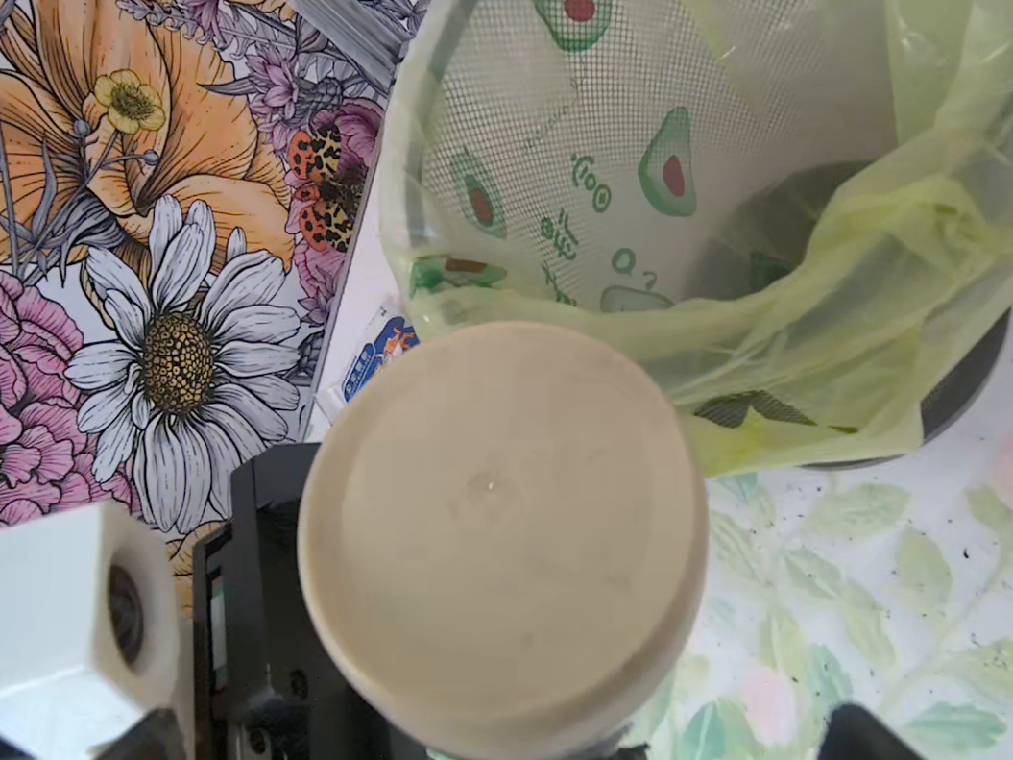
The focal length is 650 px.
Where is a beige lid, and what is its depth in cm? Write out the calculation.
Position in the image: (502, 501)
Endpoints: (361, 693), (656, 387)
Span in pixels = sqrt((656 - 361)**2 + (693 - 387)**2) = 425 px
Actual span ~ 7.5 cm
Depth = focal length * actual span / span in pixels = 650 * 7.5 / 425 = 11.5 cm
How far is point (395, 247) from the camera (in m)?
0.262
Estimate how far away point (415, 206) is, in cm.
27.4
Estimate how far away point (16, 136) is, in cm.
56.9
